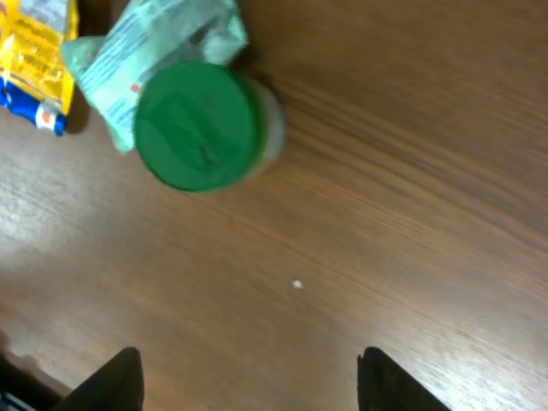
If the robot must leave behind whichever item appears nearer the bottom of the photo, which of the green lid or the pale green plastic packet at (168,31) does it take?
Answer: the pale green plastic packet
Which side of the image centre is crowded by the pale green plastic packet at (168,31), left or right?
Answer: left
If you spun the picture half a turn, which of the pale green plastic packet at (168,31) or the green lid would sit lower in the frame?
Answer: the pale green plastic packet
